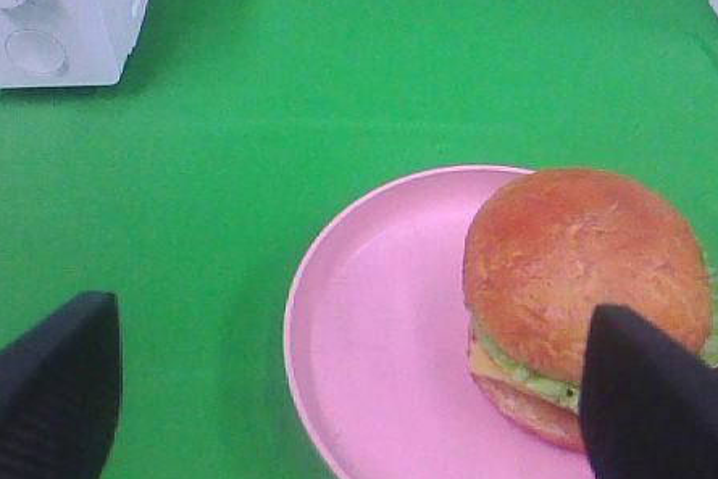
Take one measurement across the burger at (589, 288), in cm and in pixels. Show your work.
Real span ≈ 11.2 cm
Endpoints: (469, 363), (690, 227)
Span in the image = √((690 - 469)² + (363 - 227)²) = 259 px
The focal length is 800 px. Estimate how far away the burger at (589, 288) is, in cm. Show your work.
Depth = focal length · real span / span in the image = 800 · 11.2 / 259 = 34.6 cm
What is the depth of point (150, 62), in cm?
57.3
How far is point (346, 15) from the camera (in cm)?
61.2
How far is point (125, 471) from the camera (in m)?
0.36
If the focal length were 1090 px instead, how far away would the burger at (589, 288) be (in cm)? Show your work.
Depth = focal length · real span / span in the image = 1090 · 11.2 / 259 = 47.1 cm
